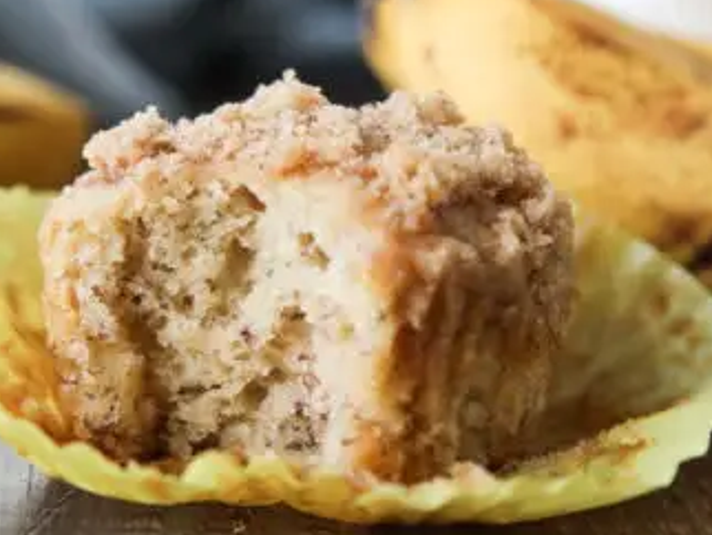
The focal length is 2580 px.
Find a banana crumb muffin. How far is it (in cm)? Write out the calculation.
Position in the image: (306, 286)
Edges: (45, 281), (571, 286)
Span in pixels = √((571 - 45)² + (286 - 281)²) = 526 px
Real span ≈ 7.0 cm
Distance from the camera = focal length · real span / span in pixels = 2580 · 7.0 / 526 = 34.3 cm
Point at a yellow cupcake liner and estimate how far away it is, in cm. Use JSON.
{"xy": [589, 434], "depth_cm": 36.9}
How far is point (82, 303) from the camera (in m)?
0.347
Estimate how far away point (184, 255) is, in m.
0.345
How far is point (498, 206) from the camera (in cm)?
34.4
